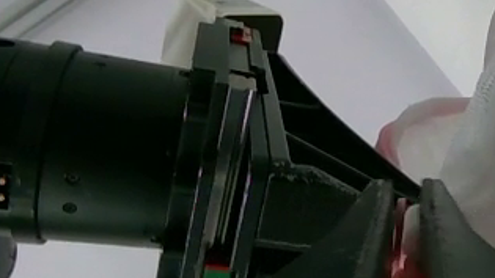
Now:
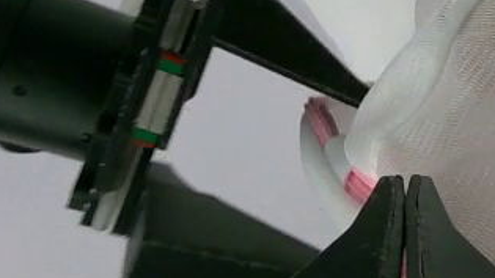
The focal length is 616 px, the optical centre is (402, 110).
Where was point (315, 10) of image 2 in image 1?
[397, 5]
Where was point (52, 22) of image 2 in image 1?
moved
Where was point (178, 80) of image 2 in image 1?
moved
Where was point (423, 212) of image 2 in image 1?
on the gripper
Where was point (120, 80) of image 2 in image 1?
moved
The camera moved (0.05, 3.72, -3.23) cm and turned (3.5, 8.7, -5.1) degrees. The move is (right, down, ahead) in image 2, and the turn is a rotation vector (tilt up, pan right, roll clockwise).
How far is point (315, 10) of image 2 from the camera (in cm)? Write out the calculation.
Same point in image 1: (397, 5)
Lens distortion: small
Corrected for the turn = (397, 5) rotated by (-3.5, -8.7, 5.1) degrees = (311, 38)
Disparity in y = 38 − 10 = 28 px
Pixels from centre = 38 − 110 = -72 px
Depth = (focal length × move down − pixels from centre × move ahead) / disparity = (616 × 3.72 − (-72) × (-3.23)) / 28 = (2291.52 − 232.56) / 28 = 2058.96 / 28 = 73.5 cm
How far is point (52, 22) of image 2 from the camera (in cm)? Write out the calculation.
Same point in image 1: it moved, so can't triangulate
Estimated depth ≈ 19.5 cm
